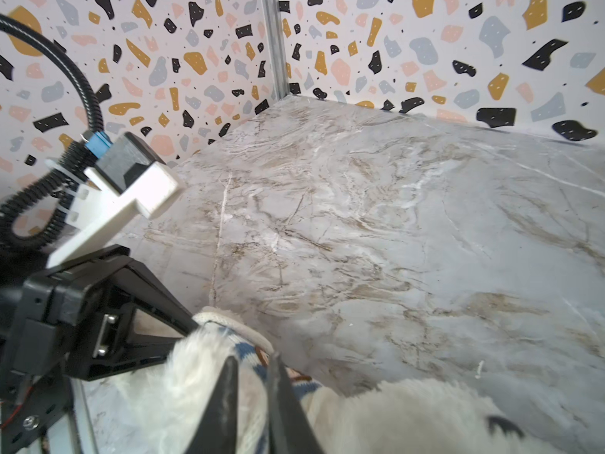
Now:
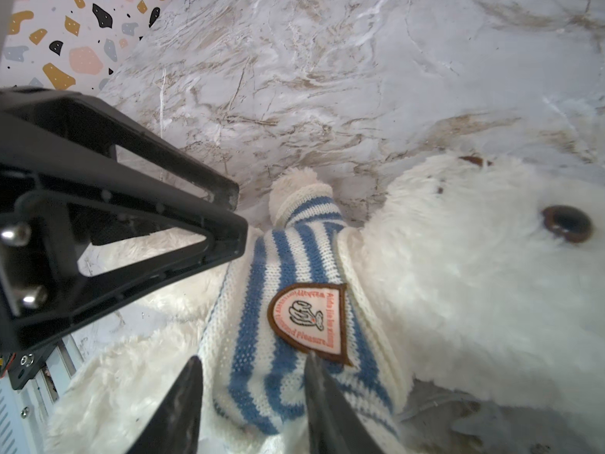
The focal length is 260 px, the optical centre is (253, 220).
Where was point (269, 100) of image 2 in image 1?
[325, 228]
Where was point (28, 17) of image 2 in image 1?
[135, 107]
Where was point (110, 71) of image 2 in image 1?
[177, 157]
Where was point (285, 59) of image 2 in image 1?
[340, 199]
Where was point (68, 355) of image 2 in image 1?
[77, 429]
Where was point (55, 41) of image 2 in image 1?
[147, 126]
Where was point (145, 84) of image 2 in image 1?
[211, 179]
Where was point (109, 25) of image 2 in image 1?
[190, 126]
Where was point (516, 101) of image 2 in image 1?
[542, 296]
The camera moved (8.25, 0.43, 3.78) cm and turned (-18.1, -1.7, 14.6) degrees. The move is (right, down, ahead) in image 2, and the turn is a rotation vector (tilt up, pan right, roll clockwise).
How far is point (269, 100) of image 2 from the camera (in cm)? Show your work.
Match in image 1: (325, 228)
Lens distortion: small, but non-square pixels can throw off triangulation
Depth ≈ 32.6 cm
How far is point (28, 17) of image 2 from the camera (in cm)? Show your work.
Match in image 1: (135, 107)
Lens distortion: small, but non-square pixels can throw off triangulation
Depth ≈ 47.5 cm
